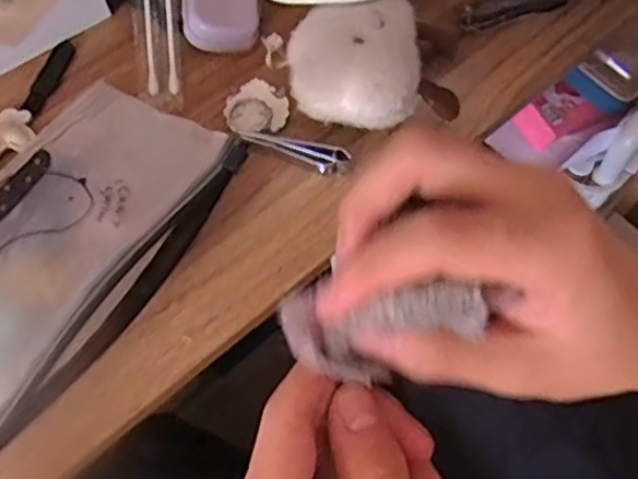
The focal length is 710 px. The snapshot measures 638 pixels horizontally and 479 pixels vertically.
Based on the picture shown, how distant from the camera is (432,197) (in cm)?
22.0

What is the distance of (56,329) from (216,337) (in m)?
0.066

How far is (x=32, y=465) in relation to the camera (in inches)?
11.81

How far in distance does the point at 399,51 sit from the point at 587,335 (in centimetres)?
17.4

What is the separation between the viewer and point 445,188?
21.6cm

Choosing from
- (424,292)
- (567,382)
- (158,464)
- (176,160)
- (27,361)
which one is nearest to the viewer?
(424,292)

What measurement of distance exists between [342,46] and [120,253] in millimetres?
140

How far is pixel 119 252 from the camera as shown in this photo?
0.305 m

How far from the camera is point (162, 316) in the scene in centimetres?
32.4

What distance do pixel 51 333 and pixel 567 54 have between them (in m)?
0.291

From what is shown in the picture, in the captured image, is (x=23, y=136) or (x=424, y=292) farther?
(x=23, y=136)

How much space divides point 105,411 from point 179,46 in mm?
190

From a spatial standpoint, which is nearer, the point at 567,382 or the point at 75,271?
the point at 567,382

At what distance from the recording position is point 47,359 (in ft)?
0.948

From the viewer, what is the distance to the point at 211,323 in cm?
32.0

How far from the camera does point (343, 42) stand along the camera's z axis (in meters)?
0.335

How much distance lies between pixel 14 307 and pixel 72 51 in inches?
6.39

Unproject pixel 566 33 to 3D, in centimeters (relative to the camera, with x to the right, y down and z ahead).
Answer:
(13.9, -11.6, 38.8)

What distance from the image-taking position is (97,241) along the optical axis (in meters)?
0.305

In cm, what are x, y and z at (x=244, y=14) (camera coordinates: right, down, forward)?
(-3.9, -11.8, 37.1)

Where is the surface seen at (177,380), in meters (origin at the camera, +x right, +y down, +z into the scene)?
(-0.061, 0.061, 0.312)

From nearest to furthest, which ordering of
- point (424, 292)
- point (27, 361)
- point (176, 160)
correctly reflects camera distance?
1. point (424, 292)
2. point (27, 361)
3. point (176, 160)

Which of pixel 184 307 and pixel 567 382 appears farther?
pixel 184 307
